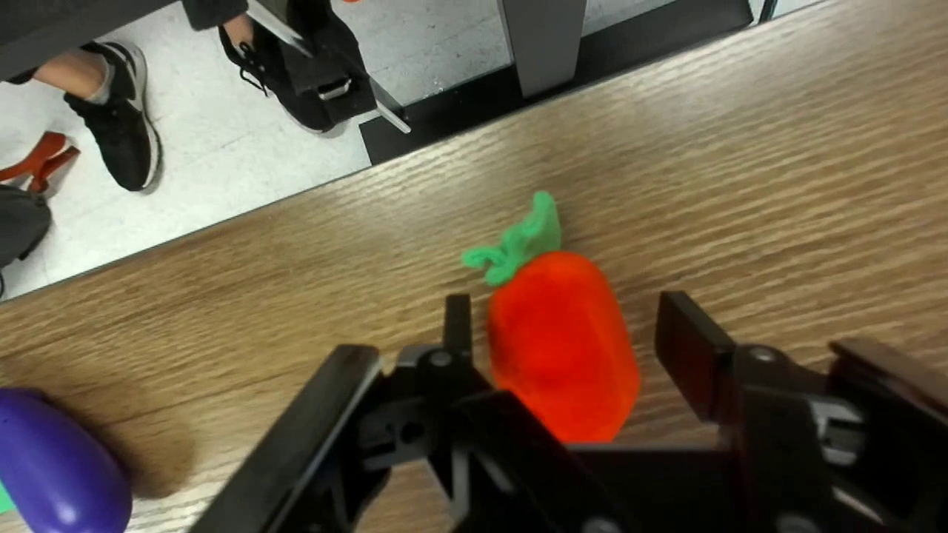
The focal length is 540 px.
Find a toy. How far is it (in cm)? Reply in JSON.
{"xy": [566, 354], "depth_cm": 14.4}
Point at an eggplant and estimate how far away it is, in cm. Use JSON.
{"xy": [59, 467], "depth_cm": 19.5}
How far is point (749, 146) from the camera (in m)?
0.185
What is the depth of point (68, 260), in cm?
102.3
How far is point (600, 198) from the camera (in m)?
0.193
